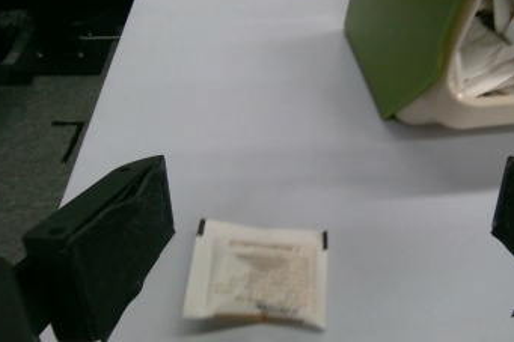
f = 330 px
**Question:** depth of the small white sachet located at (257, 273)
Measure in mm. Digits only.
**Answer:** 157

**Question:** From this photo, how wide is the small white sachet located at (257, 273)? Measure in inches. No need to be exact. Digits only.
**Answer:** 2

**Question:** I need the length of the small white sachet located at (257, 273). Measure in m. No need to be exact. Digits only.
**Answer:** 0.07

